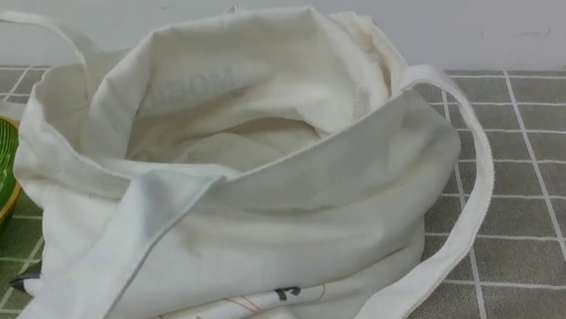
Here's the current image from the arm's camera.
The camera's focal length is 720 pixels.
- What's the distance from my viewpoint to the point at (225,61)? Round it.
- 41 cm
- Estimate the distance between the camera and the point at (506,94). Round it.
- 55 cm
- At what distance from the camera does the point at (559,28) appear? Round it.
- 57 cm
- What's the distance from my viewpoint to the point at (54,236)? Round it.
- 31 cm
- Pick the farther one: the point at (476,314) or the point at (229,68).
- the point at (229,68)
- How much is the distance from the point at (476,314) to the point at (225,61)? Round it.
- 19 cm
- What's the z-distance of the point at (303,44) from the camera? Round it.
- 42 cm
